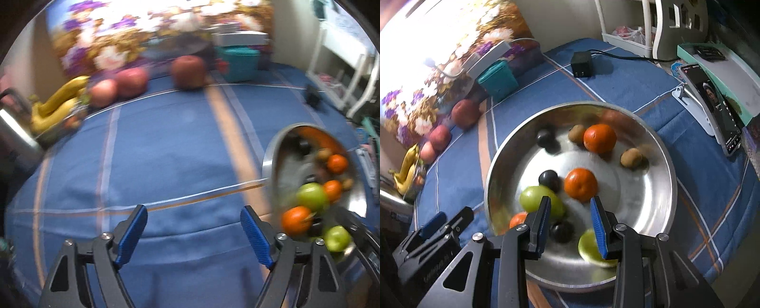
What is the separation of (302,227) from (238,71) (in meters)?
0.31

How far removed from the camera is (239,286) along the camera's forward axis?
120 mm

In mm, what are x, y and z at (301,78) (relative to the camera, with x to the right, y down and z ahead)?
(364, -294, 314)

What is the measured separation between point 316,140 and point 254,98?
14.7 centimetres

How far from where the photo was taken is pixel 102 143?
0.23 m

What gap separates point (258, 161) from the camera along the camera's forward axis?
7.44 inches

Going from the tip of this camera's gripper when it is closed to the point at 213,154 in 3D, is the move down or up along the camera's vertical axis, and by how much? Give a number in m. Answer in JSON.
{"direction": "up", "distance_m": 0.052}

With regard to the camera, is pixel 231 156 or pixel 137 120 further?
pixel 137 120

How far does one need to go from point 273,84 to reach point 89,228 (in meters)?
0.48

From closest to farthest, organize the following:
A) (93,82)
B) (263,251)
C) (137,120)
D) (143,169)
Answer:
(263,251), (143,169), (137,120), (93,82)

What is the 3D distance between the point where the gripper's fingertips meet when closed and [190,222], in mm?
43

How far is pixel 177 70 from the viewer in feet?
0.77

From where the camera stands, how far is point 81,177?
0.20m

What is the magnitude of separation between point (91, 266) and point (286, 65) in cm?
75.1

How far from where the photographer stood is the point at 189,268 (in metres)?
0.14

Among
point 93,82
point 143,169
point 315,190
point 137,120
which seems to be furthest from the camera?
point 93,82

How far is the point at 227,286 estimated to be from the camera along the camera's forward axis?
12.2 centimetres

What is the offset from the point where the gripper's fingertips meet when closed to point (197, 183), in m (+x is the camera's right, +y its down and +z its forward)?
(0.007, -0.014, 0.051)

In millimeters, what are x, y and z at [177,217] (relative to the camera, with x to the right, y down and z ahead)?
(-17, 59, 165)

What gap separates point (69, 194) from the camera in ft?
0.60

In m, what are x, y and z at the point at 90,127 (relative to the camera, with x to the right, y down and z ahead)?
(-0.221, -0.087, 0.250)

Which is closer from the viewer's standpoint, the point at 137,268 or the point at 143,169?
the point at 137,268

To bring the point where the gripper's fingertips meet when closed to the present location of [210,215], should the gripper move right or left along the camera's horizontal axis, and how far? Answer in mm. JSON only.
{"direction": "right", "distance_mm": 21}

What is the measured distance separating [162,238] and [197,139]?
0.470 feet

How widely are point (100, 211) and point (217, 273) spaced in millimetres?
173

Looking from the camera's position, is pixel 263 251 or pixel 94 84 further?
pixel 94 84

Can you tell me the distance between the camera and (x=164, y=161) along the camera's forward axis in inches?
7.82
